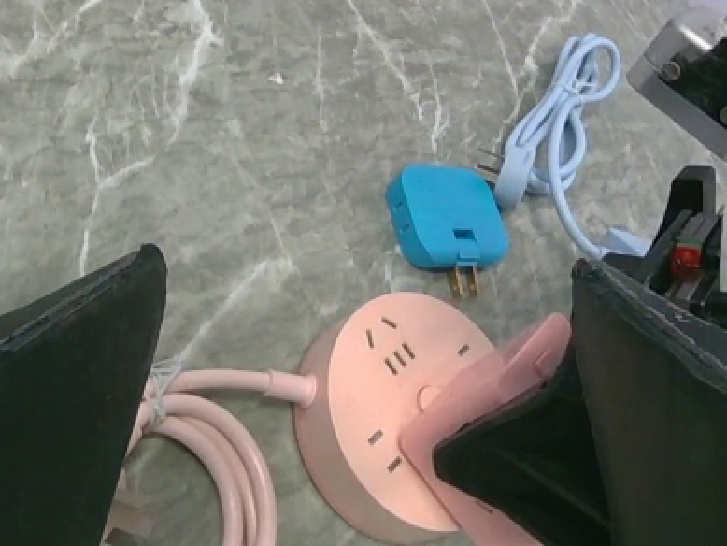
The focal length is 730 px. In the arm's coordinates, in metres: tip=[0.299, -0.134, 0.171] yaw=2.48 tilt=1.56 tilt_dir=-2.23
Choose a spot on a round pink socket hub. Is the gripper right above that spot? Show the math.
Round pink socket hub: pixel (402, 346)
Where the gripper would land: (127, 473)
Gap right in the image ≈ 0.094 m
Gap up in the image ≈ 0.063 m
Image right, in the arm's axes = (cos(yaw), sin(yaw)) = (cos(2.48), sin(2.48)) = (-0.789, 0.614)
Image up, in the arm's axes = (-sin(yaw), cos(yaw)) = (-0.614, -0.789)
Move = gap right * image right + gap up * image up = 0.094 * (-0.789, 0.614) + 0.063 * (-0.614, -0.789) = (-0.113, 0.008) m
Target = tip + move = (0.299, -0.134) + (-0.113, 0.008) = (0.186, -0.126) m
Distance to move = sqrt((-0.113)^2 + 0.008^2) = 0.113 m
Lined up (within 0.02 m)? 0.113 >= 0.02, so no
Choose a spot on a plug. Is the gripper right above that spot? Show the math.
Plug: pixel (443, 212)
Where the gripper would land: (127, 473)
Gap right in the image ≈ 0.125 m
Gap up in the image ≈ 0.155 m
Image right, in the arm's axes = (cos(yaw), sin(yaw)) = (cos(2.48), sin(2.48)) = (-0.789, 0.614)
Image up, in the arm's axes = (-sin(yaw), cos(yaw)) = (-0.614, -0.789)
Move = gap right * image right + gap up * image up = 0.125 * (-0.789, 0.614) + 0.155 * (-0.614, -0.789) = (-0.194, -0.046) m
Target = tip + move = (0.299, -0.134) + (-0.194, -0.046) = (0.105, -0.180) m
Distance to move = sqrt((-0.194)^2 + (-0.046)^2) = 0.199 m
Lined up (within 0.02 m)? 0.199 >= 0.02, so no
